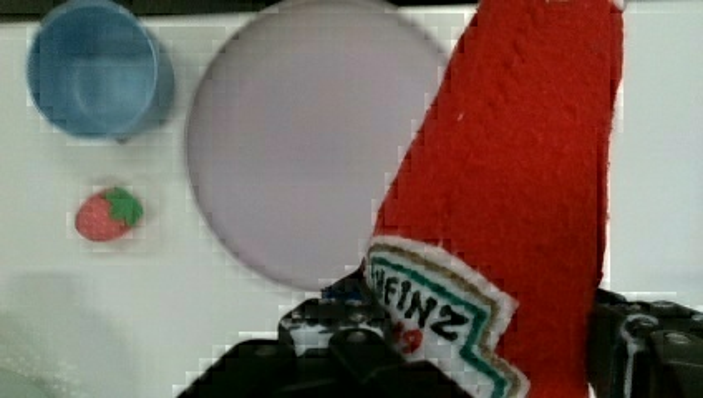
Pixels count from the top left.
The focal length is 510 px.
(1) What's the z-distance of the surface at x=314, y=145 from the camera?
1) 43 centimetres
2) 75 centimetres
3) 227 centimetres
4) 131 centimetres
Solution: 1)
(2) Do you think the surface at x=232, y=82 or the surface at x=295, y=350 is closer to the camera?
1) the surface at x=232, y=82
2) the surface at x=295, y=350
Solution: 2)
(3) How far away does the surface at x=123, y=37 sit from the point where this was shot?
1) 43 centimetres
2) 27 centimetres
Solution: 1)
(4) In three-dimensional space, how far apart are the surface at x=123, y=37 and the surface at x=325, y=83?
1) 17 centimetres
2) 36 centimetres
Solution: 1)
